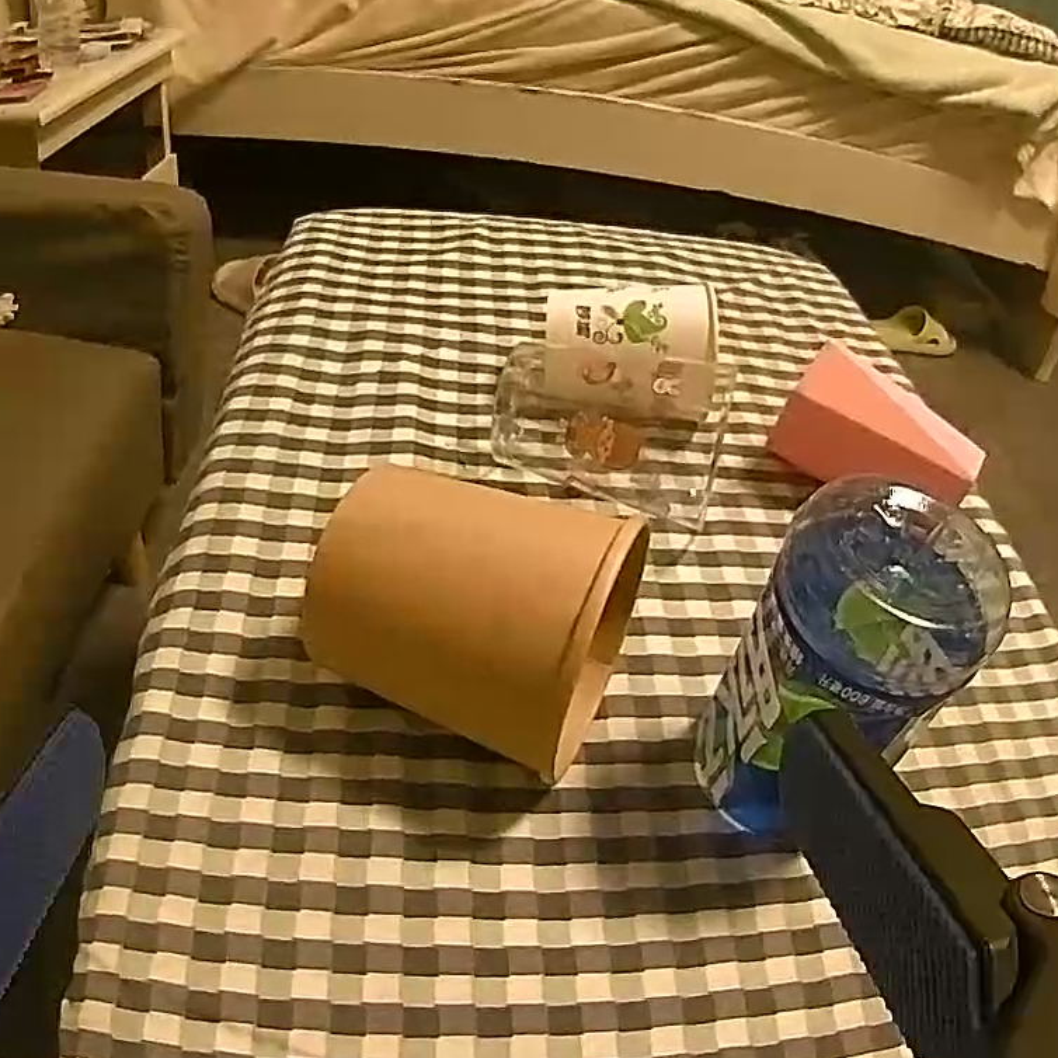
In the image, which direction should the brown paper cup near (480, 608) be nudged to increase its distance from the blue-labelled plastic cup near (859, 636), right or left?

left

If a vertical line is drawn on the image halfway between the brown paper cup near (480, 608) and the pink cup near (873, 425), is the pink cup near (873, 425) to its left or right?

right

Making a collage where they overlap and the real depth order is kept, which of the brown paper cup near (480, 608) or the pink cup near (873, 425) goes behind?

the pink cup

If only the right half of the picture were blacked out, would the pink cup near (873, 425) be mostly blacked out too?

yes

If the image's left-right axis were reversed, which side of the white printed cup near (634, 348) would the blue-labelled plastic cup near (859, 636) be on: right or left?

left

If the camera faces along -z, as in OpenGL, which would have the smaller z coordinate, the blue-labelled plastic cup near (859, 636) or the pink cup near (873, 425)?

the pink cup

